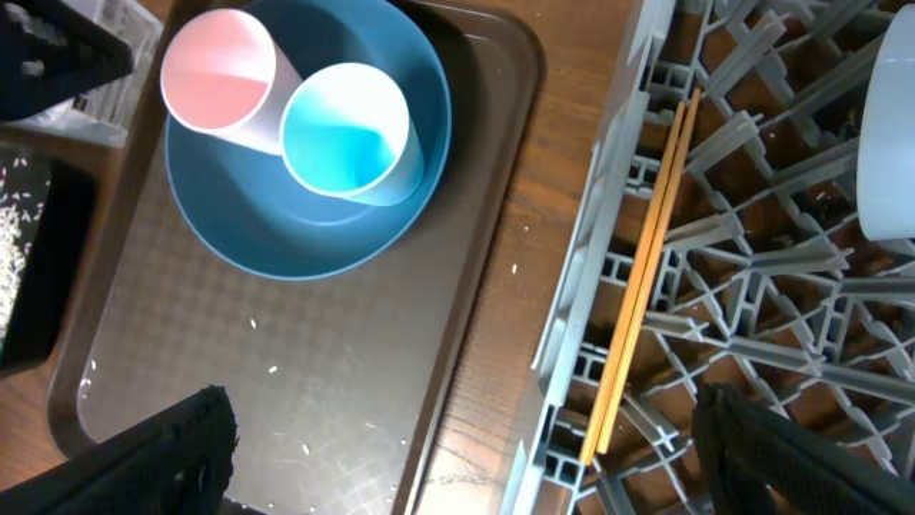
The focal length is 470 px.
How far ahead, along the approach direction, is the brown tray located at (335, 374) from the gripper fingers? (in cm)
19.9 cm
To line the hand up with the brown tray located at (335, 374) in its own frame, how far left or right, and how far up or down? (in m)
left by 0.087 m, down by 0.148 m
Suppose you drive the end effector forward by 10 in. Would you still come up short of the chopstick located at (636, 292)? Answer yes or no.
no
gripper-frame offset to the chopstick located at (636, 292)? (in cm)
right by 9.3 cm, down by 4.4 cm, forward by 13.6 cm
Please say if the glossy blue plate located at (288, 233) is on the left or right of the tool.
left
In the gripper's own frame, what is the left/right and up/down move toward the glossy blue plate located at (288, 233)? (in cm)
left by 12.5 cm, down by 5.8 cm
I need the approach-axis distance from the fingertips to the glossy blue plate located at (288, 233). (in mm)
248 mm
